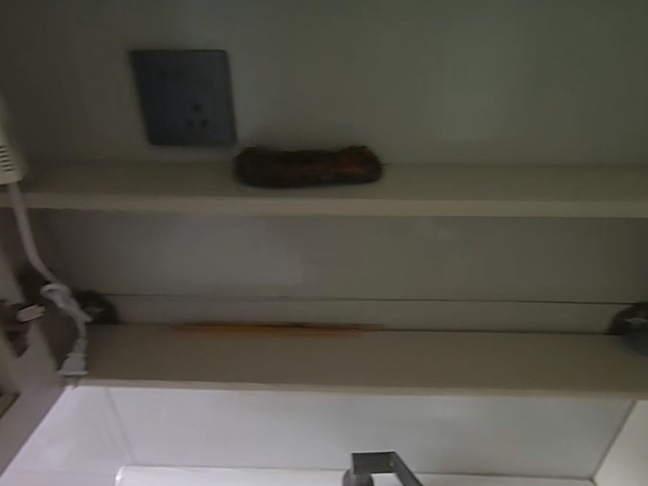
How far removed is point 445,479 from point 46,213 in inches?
30.85

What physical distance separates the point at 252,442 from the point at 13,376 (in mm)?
459

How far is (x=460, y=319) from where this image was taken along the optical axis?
0.63 meters

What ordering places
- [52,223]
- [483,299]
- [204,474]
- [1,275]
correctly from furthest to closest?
[204,474]
[483,299]
[52,223]
[1,275]

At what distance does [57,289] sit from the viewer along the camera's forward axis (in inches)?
15.69

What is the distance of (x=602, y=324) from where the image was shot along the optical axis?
1.712 ft

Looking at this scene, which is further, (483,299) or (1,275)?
(483,299)

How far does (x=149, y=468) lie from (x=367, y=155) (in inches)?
26.26

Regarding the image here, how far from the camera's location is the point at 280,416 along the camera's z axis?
73.3 centimetres

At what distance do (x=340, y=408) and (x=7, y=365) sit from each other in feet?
1.69

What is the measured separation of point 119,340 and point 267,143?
33.8cm

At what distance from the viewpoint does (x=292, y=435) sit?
2.415 feet

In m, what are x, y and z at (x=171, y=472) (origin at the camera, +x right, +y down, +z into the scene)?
(-0.269, 0.405, 0.703)

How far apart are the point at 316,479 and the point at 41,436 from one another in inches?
38.23

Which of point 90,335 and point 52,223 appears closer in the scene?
point 52,223

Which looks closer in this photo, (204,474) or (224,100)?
(224,100)

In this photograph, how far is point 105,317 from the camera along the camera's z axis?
52.2 cm

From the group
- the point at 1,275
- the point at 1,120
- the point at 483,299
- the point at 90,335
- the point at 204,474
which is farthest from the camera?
the point at 204,474

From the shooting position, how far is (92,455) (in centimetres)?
130.7

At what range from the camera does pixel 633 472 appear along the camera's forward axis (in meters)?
0.63

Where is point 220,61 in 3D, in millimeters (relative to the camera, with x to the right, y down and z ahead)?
(-94, -166, 363)

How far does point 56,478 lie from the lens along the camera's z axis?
1240 millimetres

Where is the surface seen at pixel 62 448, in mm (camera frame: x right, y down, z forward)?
(-819, 645, 1247)
